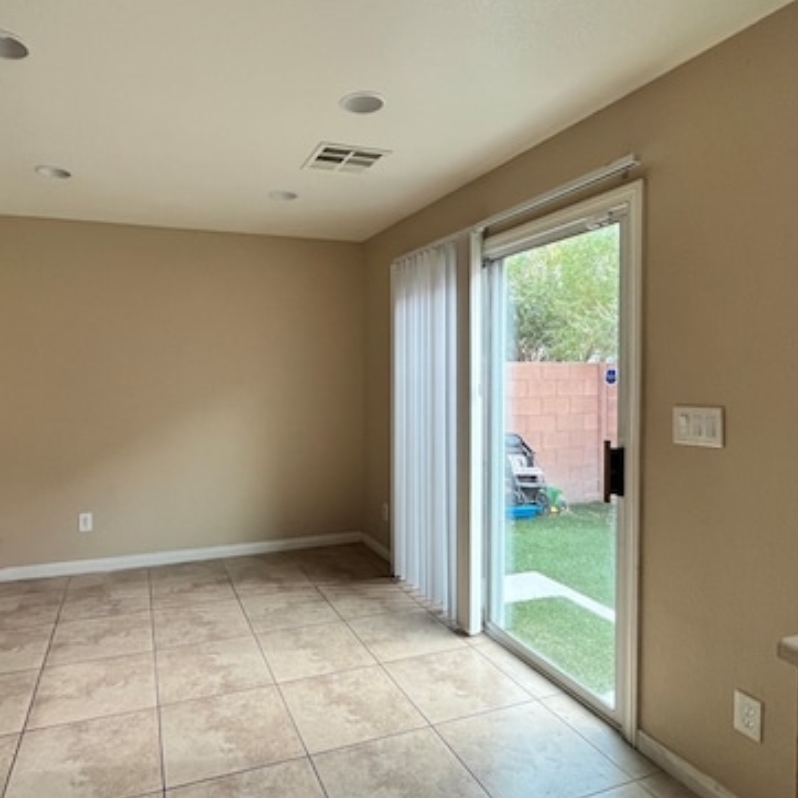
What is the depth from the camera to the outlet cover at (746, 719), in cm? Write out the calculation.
Opposite edges: (734, 690), (759, 742)
Physical span parallel to the image plane ≈ 17.5 cm
Apparent span = √((759 − 734)² + (742 − 690)²) = 58 px
Focal length ≈ 540 px
Depth = focal length × physical span / apparent span = 540 × 17.5 / 58 = 162.9 cm
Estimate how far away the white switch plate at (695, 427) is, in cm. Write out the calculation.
Opposite edges: (672, 427), (724, 427)
Physical span parallel to the image plane ≈ 17.0 cm
Apparent span = 724 − 672 = 52 px
Depth = focal length × physical span / apparent span = 540 × 17.0 / 52 = 176.5 cm
